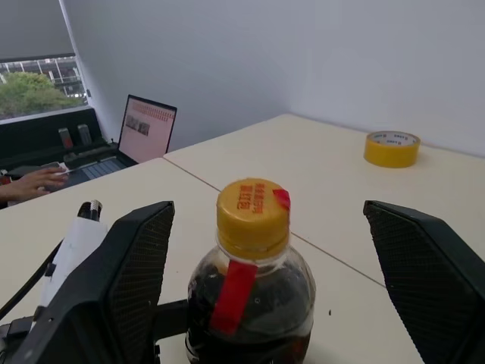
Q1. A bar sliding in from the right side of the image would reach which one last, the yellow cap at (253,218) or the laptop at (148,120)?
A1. the laptop

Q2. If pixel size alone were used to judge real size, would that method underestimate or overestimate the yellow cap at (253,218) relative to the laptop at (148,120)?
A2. overestimate

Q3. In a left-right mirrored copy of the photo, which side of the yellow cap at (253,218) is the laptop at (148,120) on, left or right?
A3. right

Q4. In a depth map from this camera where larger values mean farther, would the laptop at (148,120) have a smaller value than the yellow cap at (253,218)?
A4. no

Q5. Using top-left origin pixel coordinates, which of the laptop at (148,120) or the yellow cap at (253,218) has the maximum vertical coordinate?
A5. the yellow cap

